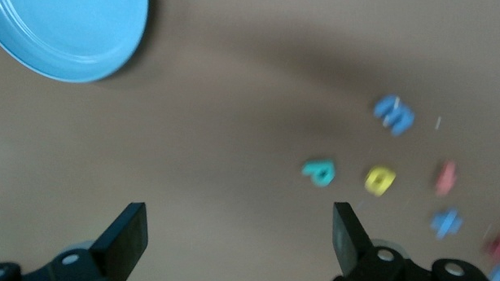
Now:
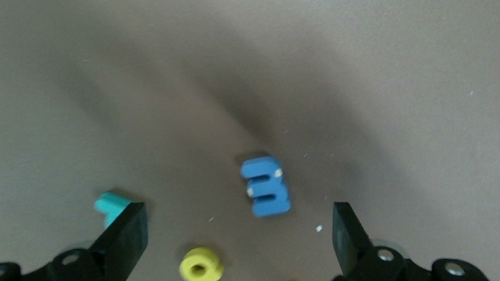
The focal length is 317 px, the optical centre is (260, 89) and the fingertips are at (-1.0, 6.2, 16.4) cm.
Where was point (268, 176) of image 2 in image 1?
[392, 107]
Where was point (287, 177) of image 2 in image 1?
[405, 98]
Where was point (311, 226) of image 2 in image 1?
[434, 123]
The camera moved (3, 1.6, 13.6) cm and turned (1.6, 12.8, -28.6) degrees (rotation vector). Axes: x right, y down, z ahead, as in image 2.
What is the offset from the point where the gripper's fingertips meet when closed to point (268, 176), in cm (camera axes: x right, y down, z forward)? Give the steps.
Same point in image 1: (392, 107)
Lens distortion: small
Without the rotation = (392, 107) rotated by (-1.6, -12.8, 28.6) degrees = (293, 155)
Shift in x = 293 - 268 = 25 px
Pixels from centre = 293 - 260 = 33 px
Depth = (focal length * move right - pixels from centre * move ahead) / shift = (317 * 3 - 33 * 13.6) / 25 = (951 - 448.8) / 25 = 502.2 / 25 = 20.1 cm
Right of the camera = (x - centre x) * depth / focal length = (268 - 260) * 20.1 / 317 = 0.5 cm
Down from the camera = (y - centre y) * depth / focal length = (176 - 89) * 20.1 / 317 = 5.5 cm
From the fingertips = (right, down, depth) - fingertips = (0.5, 5.5, 20.1) - (-1.0, 6.2, 16.4) = (1.5, -0.7, 3.7) cm
Between the fingers? no
